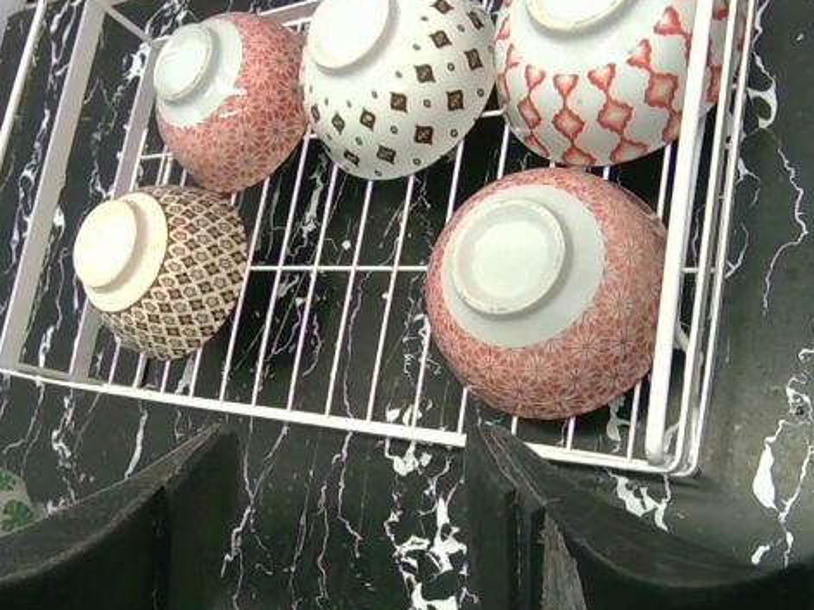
Is the brown-patterned bowl near (163, 251) narrow enough for fingers limited to a 5 cm opening?
=> No
With the brown-patterned bowl near (163, 251) as the goal, is the required motion of the white bowl near (597, 18) to the left or to the right in the image?
=> Left
With respect to the rack near (343, 242), is the white bowl near (597, 18) on the right or the left as seen in the photo?
=> Right
Is the pink bowl near (232, 120) to the left or right of the white bowl near (597, 18) in the image?
=> Left
